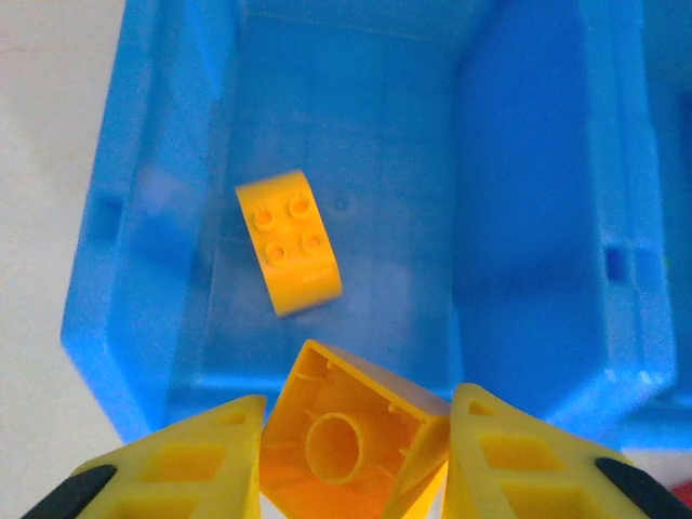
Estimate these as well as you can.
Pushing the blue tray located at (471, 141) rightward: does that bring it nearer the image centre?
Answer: No.
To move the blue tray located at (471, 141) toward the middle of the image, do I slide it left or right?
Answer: Left.
